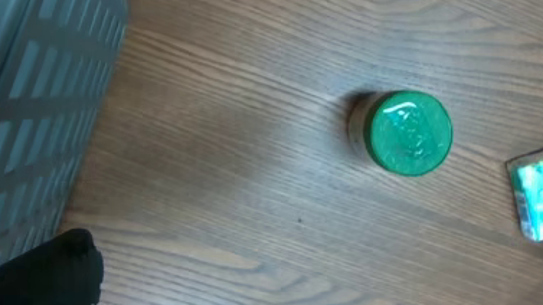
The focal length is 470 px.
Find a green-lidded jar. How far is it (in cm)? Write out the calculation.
Pixel: (399, 120)
Endpoints: (401, 91), (401, 174)
Span in the image = 174 − 91 = 83 px
True span ≈ 6.3 cm
Depth = focal length × true span ÷ span in the image = 470 × 6.3 ÷ 83 = 35.7 cm
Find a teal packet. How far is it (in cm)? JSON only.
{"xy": [539, 170], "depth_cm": 42.9}
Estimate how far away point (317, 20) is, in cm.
43.1
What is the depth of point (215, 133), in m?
0.41
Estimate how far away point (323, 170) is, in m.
0.43
